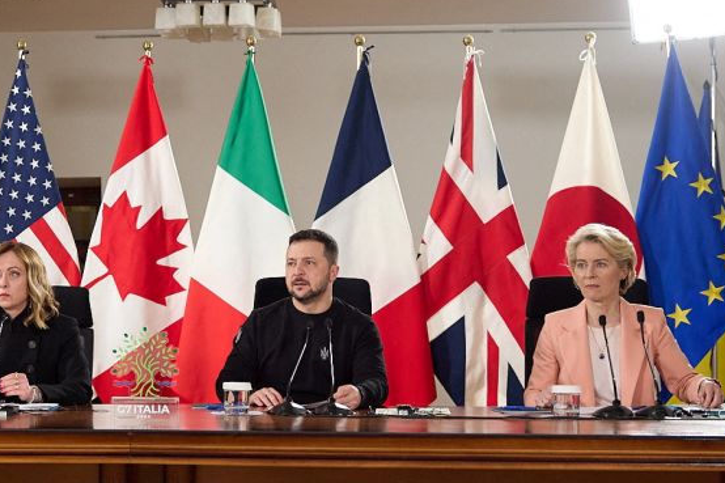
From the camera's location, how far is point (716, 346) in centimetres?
663

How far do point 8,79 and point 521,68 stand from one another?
339 cm

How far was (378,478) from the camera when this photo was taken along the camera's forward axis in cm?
334

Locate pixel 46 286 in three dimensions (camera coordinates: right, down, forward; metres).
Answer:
(-0.99, 0.14, 4.24)

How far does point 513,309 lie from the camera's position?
606 centimetres

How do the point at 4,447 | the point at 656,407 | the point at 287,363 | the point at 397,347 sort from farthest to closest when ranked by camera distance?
the point at 397,347, the point at 287,363, the point at 656,407, the point at 4,447

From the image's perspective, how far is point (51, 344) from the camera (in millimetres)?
4223

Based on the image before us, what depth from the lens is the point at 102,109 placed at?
9.10 meters

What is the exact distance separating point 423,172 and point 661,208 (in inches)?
122

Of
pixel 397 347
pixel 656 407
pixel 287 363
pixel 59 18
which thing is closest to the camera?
pixel 656 407

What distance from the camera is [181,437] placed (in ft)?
10.2

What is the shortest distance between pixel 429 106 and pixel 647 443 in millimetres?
6171

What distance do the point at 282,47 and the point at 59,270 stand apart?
11.7ft

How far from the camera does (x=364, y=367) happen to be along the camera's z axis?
4.23m

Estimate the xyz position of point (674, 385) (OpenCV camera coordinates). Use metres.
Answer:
(0.90, 0.42, 4.12)

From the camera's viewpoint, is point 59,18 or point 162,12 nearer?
point 162,12

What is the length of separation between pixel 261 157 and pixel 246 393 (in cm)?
261

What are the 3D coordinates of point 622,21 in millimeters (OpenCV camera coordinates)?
(1621, -1380, 9021)

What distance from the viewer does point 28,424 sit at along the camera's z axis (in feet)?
10.8

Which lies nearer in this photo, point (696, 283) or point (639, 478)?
point (639, 478)

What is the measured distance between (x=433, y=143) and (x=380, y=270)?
320 cm

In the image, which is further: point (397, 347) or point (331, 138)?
point (331, 138)

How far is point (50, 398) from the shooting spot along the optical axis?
409 cm
